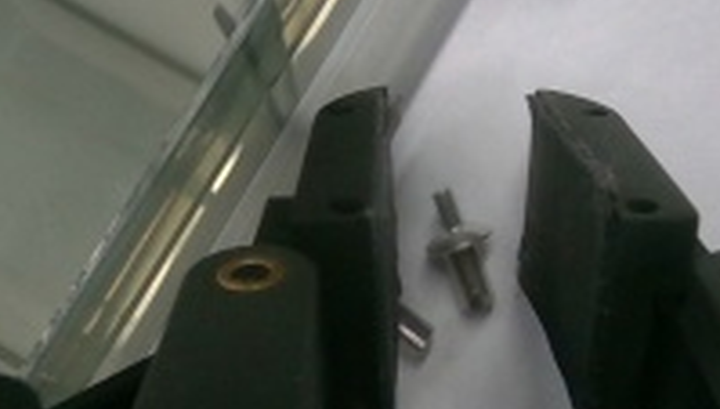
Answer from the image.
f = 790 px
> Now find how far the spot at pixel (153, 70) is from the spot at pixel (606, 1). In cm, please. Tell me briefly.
6.7 centimetres
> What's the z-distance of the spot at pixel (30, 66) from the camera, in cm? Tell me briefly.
Around 11.6 centimetres.
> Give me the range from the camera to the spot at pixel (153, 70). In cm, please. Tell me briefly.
It's 11.6 centimetres away.
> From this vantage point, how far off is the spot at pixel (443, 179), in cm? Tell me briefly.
Roughly 11.3 centimetres.
